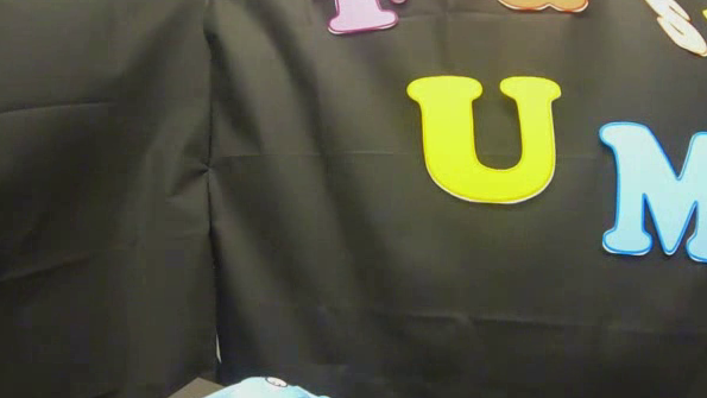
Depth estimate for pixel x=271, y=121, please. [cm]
88 cm
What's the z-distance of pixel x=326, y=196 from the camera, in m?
0.86 m
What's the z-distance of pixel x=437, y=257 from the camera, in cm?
80 cm
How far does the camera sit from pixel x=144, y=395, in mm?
686 mm
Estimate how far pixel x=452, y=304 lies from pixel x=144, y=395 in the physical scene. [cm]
74 cm
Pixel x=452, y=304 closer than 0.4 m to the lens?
No
